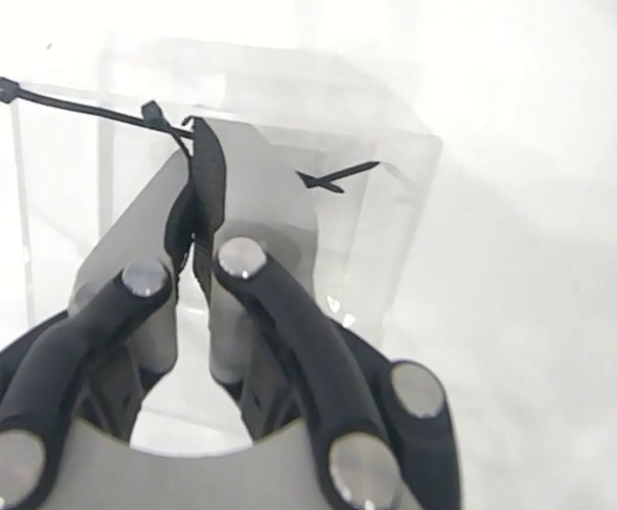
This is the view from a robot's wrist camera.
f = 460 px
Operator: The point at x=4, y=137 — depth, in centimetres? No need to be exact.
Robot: I'd say 14 cm.
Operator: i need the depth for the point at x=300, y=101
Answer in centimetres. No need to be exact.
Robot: Its depth is about 12 cm.
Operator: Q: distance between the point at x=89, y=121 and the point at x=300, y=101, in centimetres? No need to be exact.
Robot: roughly 7 cm
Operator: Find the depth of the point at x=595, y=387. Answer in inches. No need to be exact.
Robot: It's 6 in away.
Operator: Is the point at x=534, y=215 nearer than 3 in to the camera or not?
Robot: No.
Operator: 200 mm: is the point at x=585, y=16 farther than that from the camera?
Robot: No.
